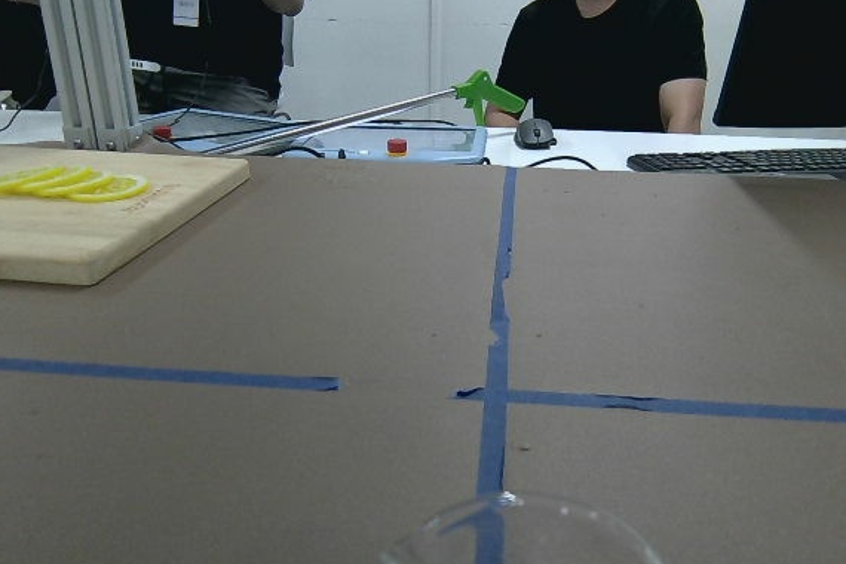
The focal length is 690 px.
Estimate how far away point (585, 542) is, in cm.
21.9
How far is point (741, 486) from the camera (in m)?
0.260
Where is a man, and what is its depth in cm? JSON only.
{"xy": [603, 54], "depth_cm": 159.2}
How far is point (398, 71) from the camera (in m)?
2.489
